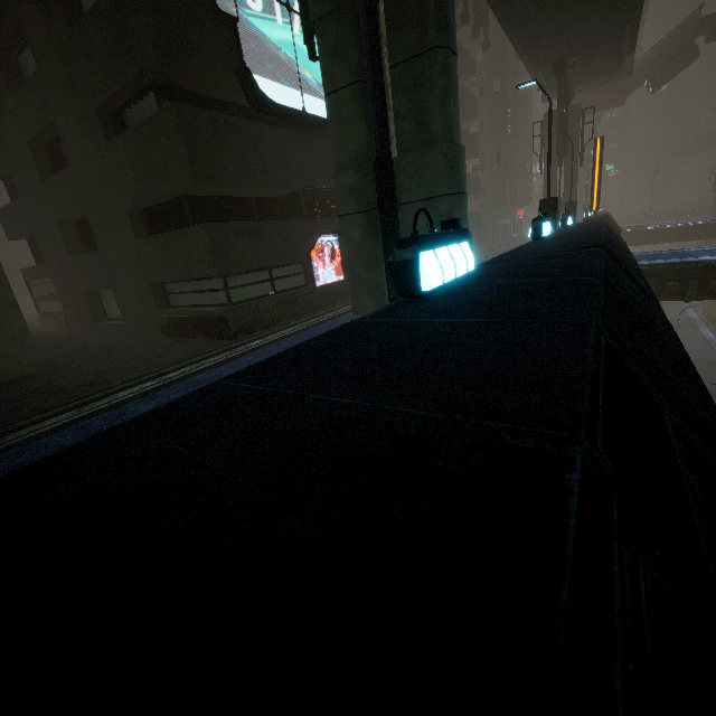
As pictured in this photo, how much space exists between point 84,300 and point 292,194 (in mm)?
10780

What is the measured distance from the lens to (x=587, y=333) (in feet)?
4.26

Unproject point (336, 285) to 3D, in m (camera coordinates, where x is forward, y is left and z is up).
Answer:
(15.46, 0.94, 3.12)

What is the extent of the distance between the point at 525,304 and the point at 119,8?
44.5 ft

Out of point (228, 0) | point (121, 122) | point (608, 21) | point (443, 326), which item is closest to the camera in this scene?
point (443, 326)

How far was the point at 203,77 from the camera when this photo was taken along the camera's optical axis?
1041 cm

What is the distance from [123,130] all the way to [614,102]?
5262cm

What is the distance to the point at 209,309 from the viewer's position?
11516mm

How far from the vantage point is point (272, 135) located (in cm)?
1213

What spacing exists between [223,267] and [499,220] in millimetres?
38301

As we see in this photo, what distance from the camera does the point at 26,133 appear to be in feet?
46.7

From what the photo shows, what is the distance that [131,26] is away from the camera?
30.5ft

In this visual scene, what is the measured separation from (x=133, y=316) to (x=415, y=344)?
52.3 feet

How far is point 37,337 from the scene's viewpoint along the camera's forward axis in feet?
60.6

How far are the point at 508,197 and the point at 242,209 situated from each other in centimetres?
3406

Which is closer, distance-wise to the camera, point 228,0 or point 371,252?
point 371,252

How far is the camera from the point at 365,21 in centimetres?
481

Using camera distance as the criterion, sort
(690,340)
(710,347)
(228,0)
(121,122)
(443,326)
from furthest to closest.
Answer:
(690,340)
(710,347)
(121,122)
(228,0)
(443,326)

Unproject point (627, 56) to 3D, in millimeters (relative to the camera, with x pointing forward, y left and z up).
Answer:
(24109, -18120, 20305)

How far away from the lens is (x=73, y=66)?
11180 millimetres

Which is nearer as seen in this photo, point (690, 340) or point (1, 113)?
point (1, 113)

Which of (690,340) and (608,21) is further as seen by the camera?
(690,340)

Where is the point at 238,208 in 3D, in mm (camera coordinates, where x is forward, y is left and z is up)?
(12789, 4256, 5335)
